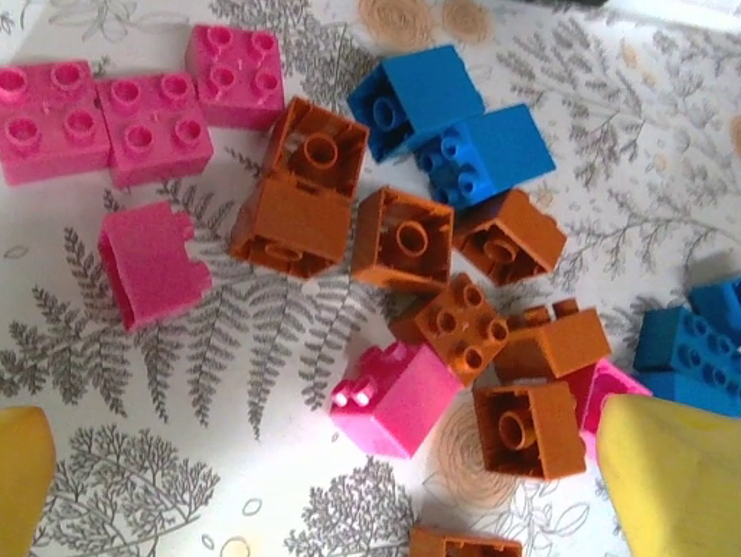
Turn the picture upside down. Is the orange-brown lego at (402,251) now to the left or right of the pink brick at (232,64)? Left.
Should the operator aim the camera further right or left to frame the pink brick at (232,64) in the middle? Left.
If a robot asked for the leftmost of the pink lego at (387,410) and the orange-brown plastic brick at (528,422) picked the pink lego at (387,410), did it make a mistake? No.
Suppose this picture is shown in an ordinary, unmirrored preview. Does the orange-brown lego at (402,251) appear on the right or left side of the orange-brown plastic brick at (528,422)? Left.
